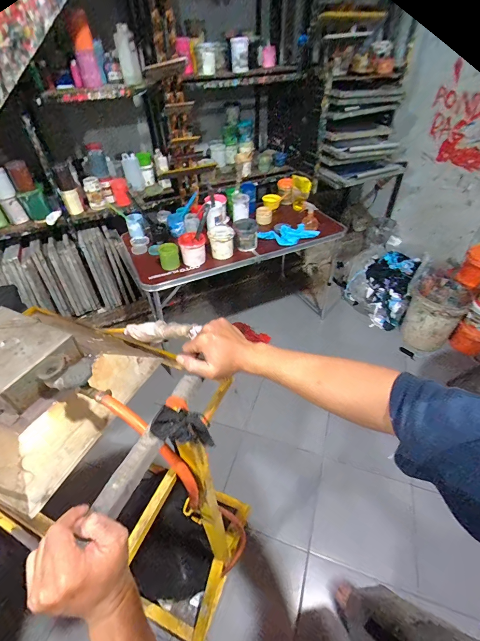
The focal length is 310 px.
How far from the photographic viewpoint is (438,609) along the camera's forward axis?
3.499ft

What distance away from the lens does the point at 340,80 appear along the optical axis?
1583mm

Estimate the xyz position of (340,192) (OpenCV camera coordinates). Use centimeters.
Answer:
(73.9, -94.2, 227.3)

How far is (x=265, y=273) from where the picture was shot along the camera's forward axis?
7.226 feet

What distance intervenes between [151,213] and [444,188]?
1.869 metres

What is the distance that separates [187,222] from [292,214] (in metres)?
0.629

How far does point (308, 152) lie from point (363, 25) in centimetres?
70.6

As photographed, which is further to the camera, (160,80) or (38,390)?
(160,80)

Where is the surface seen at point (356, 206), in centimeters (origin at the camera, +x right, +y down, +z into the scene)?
(91.9, -90.4, 244.0)

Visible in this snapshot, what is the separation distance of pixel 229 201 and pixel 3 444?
1603 mm

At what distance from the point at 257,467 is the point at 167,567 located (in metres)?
0.674

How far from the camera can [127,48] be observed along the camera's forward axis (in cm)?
140.3

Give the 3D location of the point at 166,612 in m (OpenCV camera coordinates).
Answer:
(-0.244, 0.973, 1.028)

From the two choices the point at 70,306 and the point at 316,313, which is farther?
the point at 316,313

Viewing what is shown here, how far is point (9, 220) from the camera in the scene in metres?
1.652

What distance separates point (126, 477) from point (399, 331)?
80.46 inches

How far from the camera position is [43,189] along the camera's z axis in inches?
64.19

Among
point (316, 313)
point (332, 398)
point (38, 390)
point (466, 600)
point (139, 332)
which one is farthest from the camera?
point (316, 313)

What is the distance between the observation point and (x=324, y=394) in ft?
1.502

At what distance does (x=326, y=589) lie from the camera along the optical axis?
114.2cm

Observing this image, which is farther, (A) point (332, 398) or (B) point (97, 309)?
(B) point (97, 309)

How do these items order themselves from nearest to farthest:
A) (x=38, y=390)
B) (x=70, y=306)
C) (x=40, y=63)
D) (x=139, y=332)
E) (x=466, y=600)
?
(x=38, y=390), (x=139, y=332), (x=466, y=600), (x=40, y=63), (x=70, y=306)

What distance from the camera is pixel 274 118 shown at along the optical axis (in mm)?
2331
